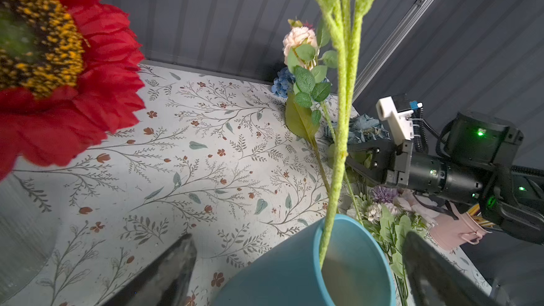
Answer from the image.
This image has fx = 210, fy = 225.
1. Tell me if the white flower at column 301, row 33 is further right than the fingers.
Yes
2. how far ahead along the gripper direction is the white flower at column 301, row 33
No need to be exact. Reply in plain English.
The white flower at column 301, row 33 lies ahead of the gripper tips, along the gripper axis, by 15 inches.
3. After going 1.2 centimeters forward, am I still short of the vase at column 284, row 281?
Yes
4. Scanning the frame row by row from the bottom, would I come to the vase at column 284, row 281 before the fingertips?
Yes.
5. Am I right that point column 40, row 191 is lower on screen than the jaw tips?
No.
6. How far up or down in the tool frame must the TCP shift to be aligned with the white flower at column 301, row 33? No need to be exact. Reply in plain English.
For the arm to point straight at the white flower at column 301, row 33, its up/down shift in the gripper's own frame is 2 inches up.
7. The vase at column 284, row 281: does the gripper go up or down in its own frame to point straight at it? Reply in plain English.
For pointing at the vase at column 284, row 281, the required vertical shift in the end effector's frame is down.
